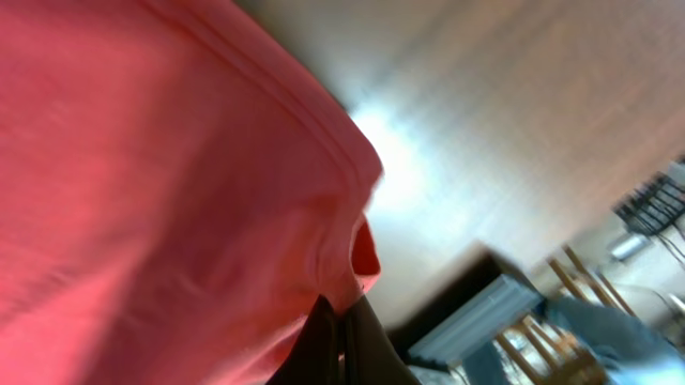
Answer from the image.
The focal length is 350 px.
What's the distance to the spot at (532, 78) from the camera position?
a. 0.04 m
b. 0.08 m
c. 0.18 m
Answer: c
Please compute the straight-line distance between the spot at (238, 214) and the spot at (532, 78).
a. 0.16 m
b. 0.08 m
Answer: a
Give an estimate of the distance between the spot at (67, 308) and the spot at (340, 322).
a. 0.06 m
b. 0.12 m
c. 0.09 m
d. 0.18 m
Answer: d
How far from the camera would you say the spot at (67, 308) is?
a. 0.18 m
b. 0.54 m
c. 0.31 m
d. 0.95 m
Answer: a
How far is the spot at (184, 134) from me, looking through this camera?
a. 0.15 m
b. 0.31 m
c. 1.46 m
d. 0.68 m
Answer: a
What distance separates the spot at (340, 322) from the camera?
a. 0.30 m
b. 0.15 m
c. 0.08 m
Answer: c
